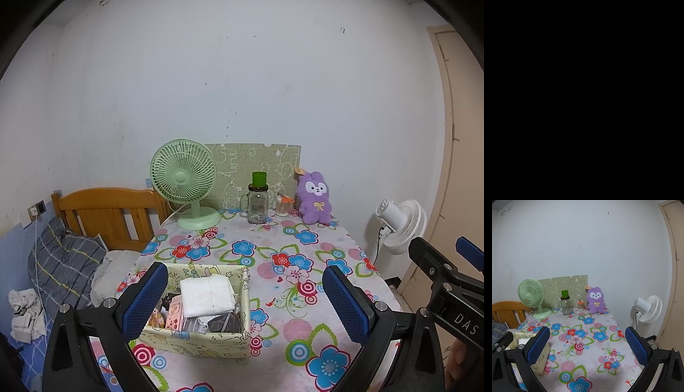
Depth-wise, which is further back, the white folded cloth located at column 208, row 293 or the storage box located at column 197, row 341? -> I'd go with the white folded cloth.
the surface at column 208, row 243 vs the plush rabbit located at column 315, row 198, which is further away -> Looks like the plush rabbit located at column 315, row 198.
Tell me if the floor fan located at column 399, row 223 is nearer to the camera than 10 inches. -> no
whether the table cloth located at column 315, row 241 is farther from the viewer than the surface at column 297, row 137 -> no
Given the surface at column 113, row 241 and the surface at column 208, row 53, return the one farther from the camera. -> It would be the surface at column 113, row 241.
So how far away from us is the surface at column 178, row 212 in this picture, in inches? -> It's 30.9 inches away.
Along the viewing direction, how far away is the surface at column 148, row 296, in inches? -> Maybe 3.3 inches.
is the camera less than 20 inches away from the surface at column 311, row 320 -> yes
